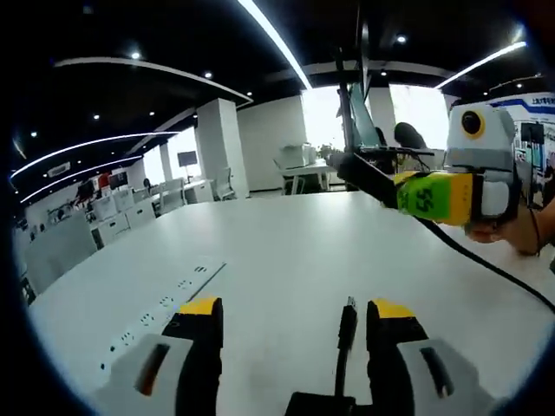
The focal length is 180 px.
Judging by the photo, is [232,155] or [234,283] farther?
[232,155]

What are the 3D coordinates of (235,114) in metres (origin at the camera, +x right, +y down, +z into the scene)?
(-1.384, -2.416, 3.870)

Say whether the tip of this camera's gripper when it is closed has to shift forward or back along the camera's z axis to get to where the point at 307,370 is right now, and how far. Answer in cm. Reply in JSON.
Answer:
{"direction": "back", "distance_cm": 2.0}

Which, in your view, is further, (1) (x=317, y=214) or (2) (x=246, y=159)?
(2) (x=246, y=159)

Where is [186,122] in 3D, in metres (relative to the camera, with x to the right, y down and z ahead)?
(-3.358, -2.904, 4.623)

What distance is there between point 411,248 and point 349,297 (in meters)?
0.143

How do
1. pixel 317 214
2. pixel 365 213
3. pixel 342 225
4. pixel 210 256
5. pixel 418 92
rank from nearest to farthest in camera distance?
pixel 210 256 < pixel 342 225 < pixel 365 213 < pixel 317 214 < pixel 418 92

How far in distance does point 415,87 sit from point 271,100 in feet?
12.849

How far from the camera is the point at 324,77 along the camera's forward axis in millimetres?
3425

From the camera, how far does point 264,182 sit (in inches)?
204.32

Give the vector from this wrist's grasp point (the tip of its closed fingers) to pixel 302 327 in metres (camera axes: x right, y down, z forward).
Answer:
(0.012, 0.058, 0.026)

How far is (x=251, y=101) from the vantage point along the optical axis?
4.260 metres

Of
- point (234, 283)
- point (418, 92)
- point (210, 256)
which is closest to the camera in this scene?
point (234, 283)

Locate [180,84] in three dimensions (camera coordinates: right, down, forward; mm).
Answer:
(-2165, -2512, 2398)

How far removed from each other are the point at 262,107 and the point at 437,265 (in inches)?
209.41

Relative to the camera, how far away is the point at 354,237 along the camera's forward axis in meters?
0.307

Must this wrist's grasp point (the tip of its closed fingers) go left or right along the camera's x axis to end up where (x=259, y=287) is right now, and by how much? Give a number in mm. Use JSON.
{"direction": "left", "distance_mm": 38}

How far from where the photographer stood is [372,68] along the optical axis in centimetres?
268.9

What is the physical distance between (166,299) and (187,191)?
8.810 feet

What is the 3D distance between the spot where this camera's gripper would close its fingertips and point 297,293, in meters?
0.086

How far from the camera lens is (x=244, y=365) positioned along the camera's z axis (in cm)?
11.1

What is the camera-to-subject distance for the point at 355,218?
1.266ft

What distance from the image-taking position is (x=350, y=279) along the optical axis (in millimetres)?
207

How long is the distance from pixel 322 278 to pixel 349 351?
0.110m

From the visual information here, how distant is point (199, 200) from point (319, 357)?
9.187 feet

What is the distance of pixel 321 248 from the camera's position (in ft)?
0.956

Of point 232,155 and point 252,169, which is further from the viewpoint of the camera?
point 252,169
